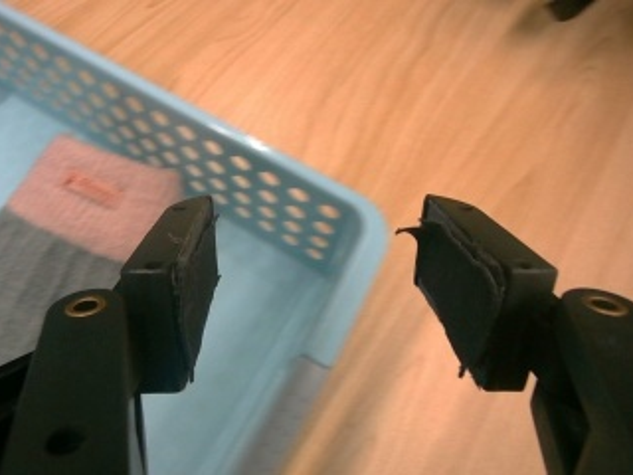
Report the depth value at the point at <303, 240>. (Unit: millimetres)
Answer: 221 millimeters
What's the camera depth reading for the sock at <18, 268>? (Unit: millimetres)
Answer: 198 millimeters
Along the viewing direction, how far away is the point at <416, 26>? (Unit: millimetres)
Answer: 334 millimeters
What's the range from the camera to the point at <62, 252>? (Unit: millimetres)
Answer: 202 millimeters
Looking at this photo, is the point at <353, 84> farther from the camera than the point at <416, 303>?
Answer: Yes
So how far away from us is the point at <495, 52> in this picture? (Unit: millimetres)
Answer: 331 millimeters
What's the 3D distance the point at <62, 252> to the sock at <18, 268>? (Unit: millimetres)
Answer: 21 millimeters
